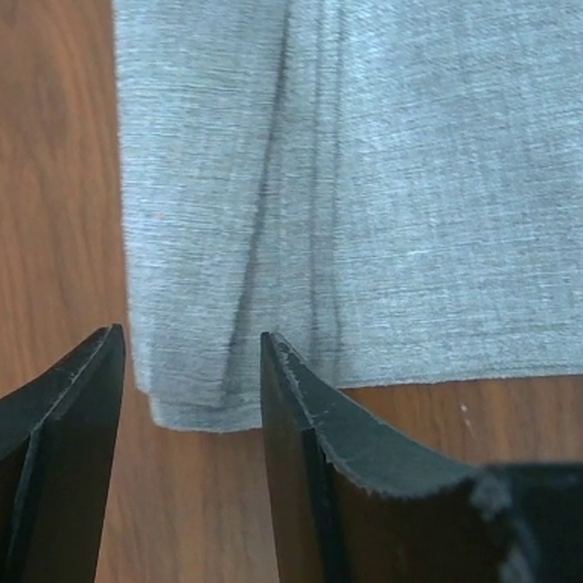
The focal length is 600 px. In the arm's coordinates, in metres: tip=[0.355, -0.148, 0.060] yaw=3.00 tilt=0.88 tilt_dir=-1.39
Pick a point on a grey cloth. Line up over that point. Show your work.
Grey cloth: at (413, 130)
Where the gripper would land: (240, 324)
Error right in the picture ≈ 0.050 m
Error up in the picture ≈ 0.058 m
Picture right, in the arm's axes = (cos(yaw), sin(yaw)) = (cos(3.00), sin(3.00)) = (-0.990, 0.141)
Picture up, in the arm's axes = (-sin(yaw), cos(yaw)) = (-0.141, -0.990)
Move = error right * picture right + error up * picture up = 0.050 * (-0.990, 0.141) + 0.058 * (-0.141, -0.990) = (-0.058, -0.050) m
Target = tip + move = (0.355, -0.148) + (-0.058, -0.050) = (0.297, -0.198) m
Distance to move = sqrt((-0.058)^2 + (-0.050)^2) = 0.077 m
Lined up to begin with (within 0.02 m)? 0.077 >= 0.02, so no
